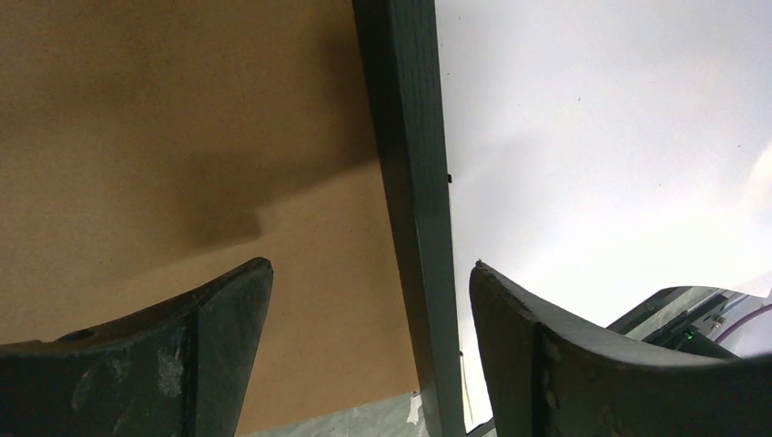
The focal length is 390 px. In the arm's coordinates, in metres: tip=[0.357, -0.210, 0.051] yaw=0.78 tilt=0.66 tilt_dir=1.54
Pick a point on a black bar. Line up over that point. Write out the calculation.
Black bar: at (395, 22)
Going straight down, the gripper lands at: (331, 227)
Error right in the picture ≈ 0.015 m
Error up in the picture ≈ 0.084 m
Picture right, in the arm's axes = (cos(yaw), sin(yaw)) = (cos(0.78), sin(0.78)) = (0.711, 0.703)
Picture up, in the arm's axes = (-sin(yaw), cos(yaw)) = (-0.703, 0.711)
Move = error right * picture right + error up * picture up = 0.015 * (0.711, 0.703) + 0.084 * (-0.703, 0.711) = (-0.048, 0.070) m
Goal = tip + move = (0.357, -0.210) + (-0.048, 0.070) = (0.309, -0.140) m
Distance to move = sqrt((-0.048)^2 + 0.070^2) = 0.085 m
Lined up before moving (within 0.02 m)? 0.085 >= 0.02, so no
